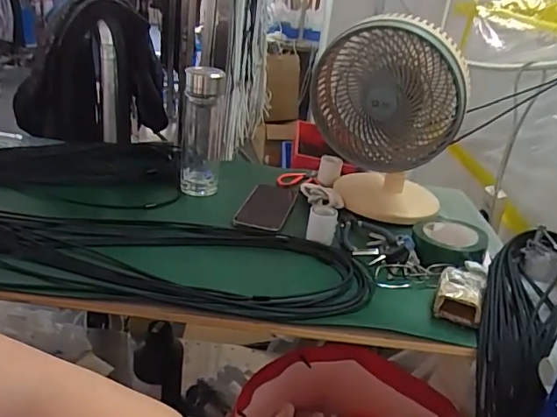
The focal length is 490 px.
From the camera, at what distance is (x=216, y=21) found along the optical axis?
1462 mm

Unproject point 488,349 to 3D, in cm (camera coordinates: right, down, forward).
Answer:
(23.5, 15.8, 55.4)

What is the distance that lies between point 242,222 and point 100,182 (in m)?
0.293

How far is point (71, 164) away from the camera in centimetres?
90.8

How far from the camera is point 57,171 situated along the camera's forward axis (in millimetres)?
877

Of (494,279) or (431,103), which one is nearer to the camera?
(494,279)

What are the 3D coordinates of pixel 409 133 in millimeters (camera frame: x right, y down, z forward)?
(200, -115, 754)

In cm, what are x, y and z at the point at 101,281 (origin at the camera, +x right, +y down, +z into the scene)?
(-21.3, 8.8, 58.1)

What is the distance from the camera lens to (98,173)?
2.911 feet

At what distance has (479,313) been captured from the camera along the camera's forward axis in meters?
0.578

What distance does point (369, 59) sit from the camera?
726mm

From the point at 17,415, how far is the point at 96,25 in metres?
0.862

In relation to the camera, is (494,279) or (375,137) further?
(375,137)

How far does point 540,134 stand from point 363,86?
1.662 ft

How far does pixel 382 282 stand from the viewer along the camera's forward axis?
652 millimetres

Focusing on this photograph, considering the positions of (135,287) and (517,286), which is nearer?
(135,287)

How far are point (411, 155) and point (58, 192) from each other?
57.3 cm

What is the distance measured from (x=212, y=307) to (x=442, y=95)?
17.02 inches

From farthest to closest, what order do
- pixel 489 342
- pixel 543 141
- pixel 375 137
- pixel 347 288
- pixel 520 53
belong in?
1. pixel 520 53
2. pixel 543 141
3. pixel 375 137
4. pixel 347 288
5. pixel 489 342

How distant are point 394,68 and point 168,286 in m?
0.454

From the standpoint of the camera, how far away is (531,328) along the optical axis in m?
0.571

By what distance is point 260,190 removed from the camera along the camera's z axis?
861 millimetres

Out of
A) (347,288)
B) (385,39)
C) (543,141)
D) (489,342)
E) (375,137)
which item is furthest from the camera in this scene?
(543,141)
